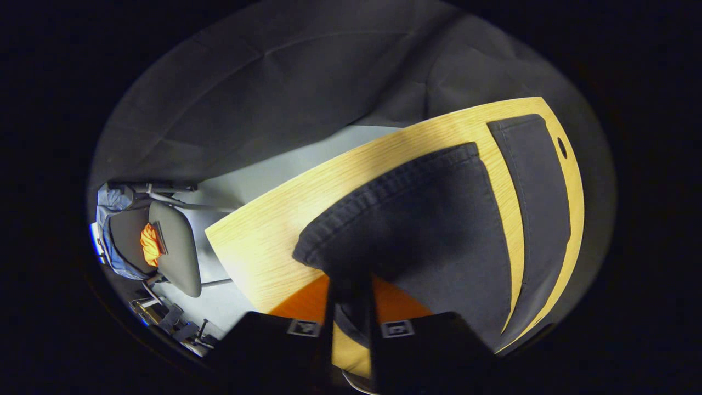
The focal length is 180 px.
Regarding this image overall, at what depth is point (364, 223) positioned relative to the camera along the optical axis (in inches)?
5.27

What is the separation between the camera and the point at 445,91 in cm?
52.0

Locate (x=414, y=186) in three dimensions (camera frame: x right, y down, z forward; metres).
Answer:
(0.052, -0.013, 0.135)

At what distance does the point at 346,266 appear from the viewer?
13.3 cm

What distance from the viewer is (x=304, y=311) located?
3.09 inches

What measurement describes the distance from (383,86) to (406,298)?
0.737 metres

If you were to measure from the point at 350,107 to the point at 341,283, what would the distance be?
28.07 inches

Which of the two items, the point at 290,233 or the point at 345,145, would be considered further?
the point at 345,145

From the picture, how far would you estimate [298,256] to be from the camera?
13.5 cm

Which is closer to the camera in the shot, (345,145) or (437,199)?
(437,199)

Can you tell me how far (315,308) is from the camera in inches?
3.29

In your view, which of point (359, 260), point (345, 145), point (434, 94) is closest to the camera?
point (359, 260)

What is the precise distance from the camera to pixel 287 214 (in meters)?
0.138

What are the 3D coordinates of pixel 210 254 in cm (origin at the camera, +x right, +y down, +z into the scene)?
(-106.3, 46.5, 96.6)

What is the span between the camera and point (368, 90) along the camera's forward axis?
0.540 meters

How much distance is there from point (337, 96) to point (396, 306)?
2.165ft

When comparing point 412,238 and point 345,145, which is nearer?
point 412,238

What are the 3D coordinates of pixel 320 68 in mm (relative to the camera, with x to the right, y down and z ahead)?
(-80, -410, 347)

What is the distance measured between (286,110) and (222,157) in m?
0.385

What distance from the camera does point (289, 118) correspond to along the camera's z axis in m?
0.556

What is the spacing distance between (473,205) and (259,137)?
2.362 ft

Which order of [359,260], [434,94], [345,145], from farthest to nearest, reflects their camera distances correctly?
[345,145], [434,94], [359,260]

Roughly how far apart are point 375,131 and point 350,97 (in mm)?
372
